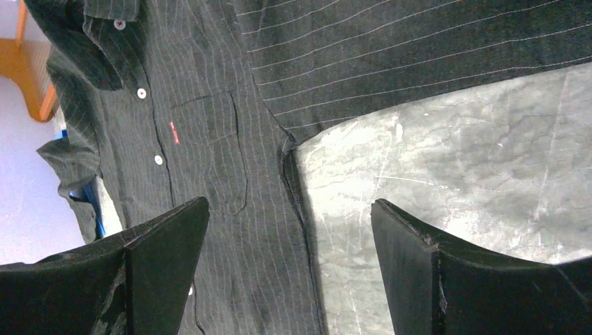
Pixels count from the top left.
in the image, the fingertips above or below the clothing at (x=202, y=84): below
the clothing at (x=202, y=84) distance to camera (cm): 27.9
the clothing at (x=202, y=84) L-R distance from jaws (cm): left 8.6
